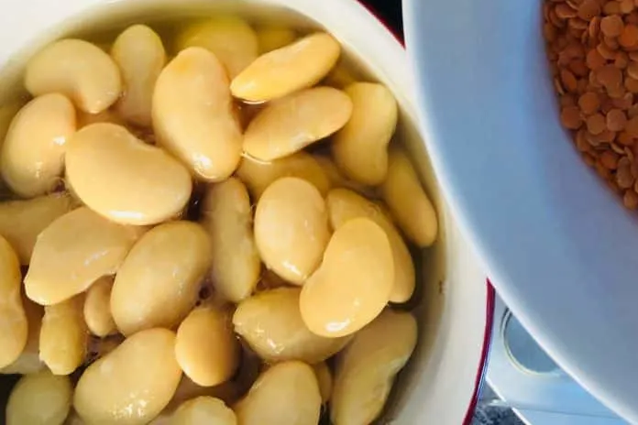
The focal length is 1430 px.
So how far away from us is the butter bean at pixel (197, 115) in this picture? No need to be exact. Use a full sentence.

The z-distance from the camera to the butter bean at pixel (197, 115) is 266 millimeters.

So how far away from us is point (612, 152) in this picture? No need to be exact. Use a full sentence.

The z-distance from the camera to point (612, 152) is 271 millimeters.

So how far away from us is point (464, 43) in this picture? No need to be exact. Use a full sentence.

The z-distance from the camera to point (464, 43) is 254 millimeters.

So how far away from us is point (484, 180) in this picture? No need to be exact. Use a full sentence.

The z-distance from the camera to point (484, 180) is 248 millimeters.

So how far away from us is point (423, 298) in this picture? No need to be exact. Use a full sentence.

The z-distance from the camera to point (423, 298) is 280 millimeters.

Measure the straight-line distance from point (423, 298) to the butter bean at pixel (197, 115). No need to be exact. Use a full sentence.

The distance of point (423, 298) from the butter bean at pixel (197, 115) is about 57 millimeters.

